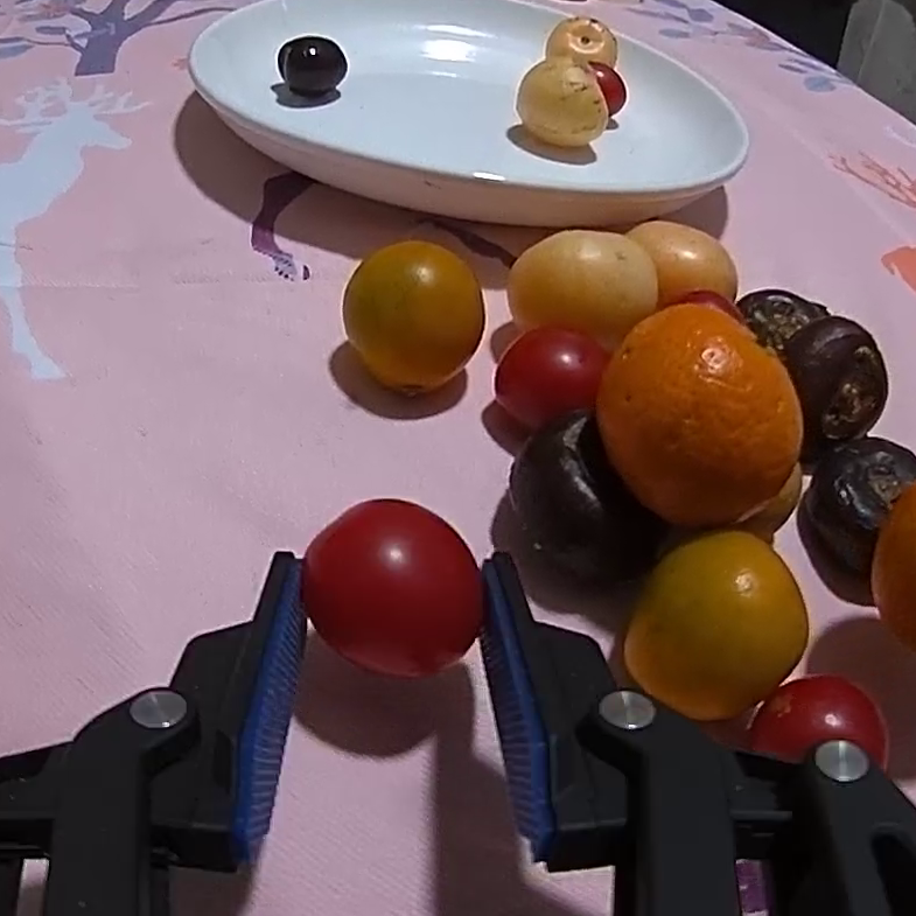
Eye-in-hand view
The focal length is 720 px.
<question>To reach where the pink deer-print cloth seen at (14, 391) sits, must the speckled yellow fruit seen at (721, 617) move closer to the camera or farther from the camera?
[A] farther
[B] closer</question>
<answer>A</answer>
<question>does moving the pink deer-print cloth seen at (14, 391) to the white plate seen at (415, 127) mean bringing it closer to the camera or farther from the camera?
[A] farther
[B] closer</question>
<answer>A</answer>
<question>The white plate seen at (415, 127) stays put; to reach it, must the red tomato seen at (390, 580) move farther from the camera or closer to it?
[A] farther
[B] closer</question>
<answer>A</answer>
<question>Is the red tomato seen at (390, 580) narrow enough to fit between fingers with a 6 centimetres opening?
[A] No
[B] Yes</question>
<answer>B</answer>
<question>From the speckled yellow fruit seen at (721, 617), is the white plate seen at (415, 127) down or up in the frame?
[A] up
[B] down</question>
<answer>A</answer>
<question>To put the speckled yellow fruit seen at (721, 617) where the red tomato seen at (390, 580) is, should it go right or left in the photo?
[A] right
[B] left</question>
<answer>B</answer>
